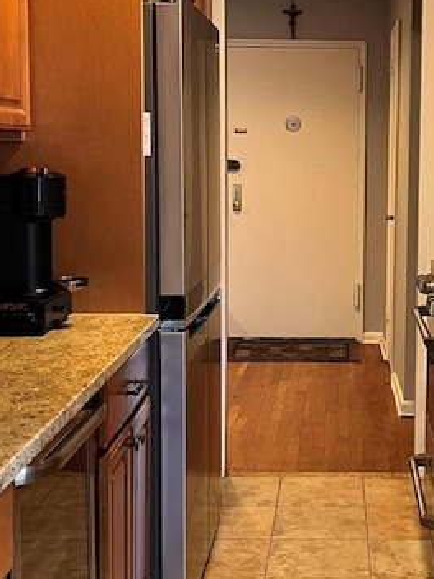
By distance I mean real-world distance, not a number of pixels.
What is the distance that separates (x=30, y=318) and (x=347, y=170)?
4405 millimetres

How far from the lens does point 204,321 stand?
3.22m

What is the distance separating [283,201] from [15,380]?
4.76m

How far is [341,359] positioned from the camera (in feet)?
20.7

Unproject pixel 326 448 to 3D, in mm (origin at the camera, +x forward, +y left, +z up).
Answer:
(4654, -495, -713)

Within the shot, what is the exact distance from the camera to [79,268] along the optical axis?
9.38ft

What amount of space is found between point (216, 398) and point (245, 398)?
1784mm

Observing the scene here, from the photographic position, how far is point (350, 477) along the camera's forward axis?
4.27m

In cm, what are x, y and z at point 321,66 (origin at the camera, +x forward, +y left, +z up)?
(661, -68, 145)

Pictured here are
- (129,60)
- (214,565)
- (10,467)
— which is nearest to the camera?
(10,467)

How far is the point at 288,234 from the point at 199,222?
369 centimetres

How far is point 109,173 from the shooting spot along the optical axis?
2808mm

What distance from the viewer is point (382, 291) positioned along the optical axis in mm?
6777

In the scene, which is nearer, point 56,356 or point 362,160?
point 56,356

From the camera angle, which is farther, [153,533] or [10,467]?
[153,533]

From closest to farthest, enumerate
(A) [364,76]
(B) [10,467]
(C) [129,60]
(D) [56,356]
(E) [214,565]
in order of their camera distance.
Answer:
(B) [10,467]
(D) [56,356]
(C) [129,60]
(E) [214,565]
(A) [364,76]

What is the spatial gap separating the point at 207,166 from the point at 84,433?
1436 millimetres

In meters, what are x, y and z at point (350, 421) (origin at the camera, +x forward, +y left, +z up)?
(5.03, -0.66, -0.65)

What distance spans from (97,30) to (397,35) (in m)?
3.19

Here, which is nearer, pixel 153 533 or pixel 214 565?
pixel 153 533

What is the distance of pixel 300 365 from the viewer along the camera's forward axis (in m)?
6.16

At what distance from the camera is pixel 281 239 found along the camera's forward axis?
6.76 metres

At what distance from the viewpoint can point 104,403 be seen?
2.29m
